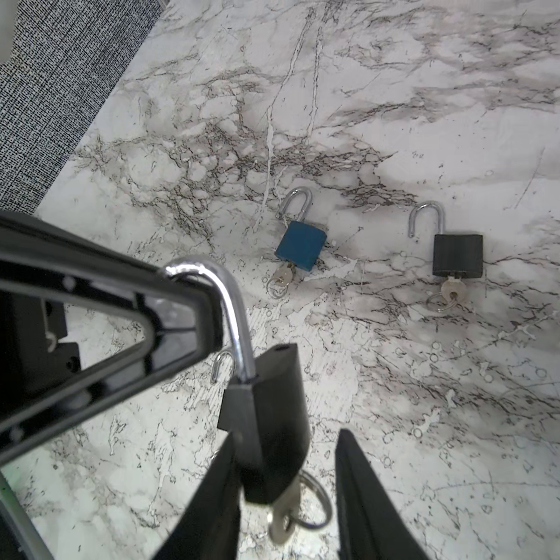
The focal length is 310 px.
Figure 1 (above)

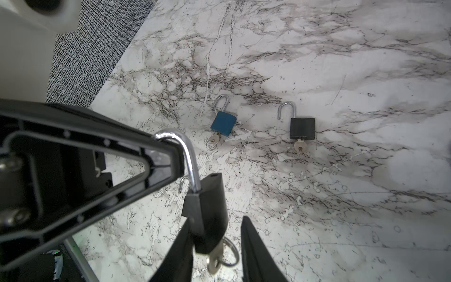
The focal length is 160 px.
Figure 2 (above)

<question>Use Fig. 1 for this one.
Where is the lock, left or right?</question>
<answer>right</answer>
